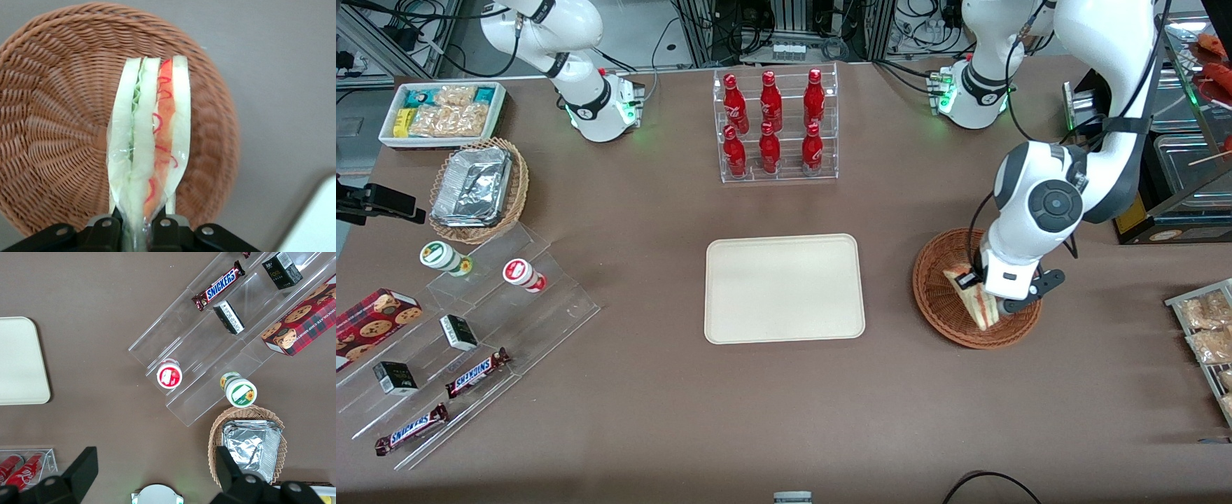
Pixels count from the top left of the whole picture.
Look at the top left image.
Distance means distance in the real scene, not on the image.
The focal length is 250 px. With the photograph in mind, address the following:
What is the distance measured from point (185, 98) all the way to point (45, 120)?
21.2 cm

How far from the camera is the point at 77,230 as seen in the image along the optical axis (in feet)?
1.038

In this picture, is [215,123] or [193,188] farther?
[193,188]

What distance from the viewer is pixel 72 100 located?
30.3 cm

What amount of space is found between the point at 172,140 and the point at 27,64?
21.3 centimetres

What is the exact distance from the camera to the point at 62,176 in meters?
0.323

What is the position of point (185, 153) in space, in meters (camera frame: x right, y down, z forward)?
(0.011, 0.017, 0.159)

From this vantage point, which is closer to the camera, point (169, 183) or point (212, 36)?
point (169, 183)

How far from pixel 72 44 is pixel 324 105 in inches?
12.00

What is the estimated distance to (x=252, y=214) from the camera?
1.095ft

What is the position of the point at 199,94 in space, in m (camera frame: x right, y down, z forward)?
(0.033, -0.035, 0.274)

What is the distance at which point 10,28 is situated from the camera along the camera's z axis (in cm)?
30.3

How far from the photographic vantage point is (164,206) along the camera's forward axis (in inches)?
5.37

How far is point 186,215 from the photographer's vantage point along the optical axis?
11.47 inches

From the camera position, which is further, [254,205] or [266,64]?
[254,205]

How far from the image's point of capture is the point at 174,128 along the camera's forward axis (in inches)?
6.45

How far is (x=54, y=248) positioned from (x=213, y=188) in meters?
0.199
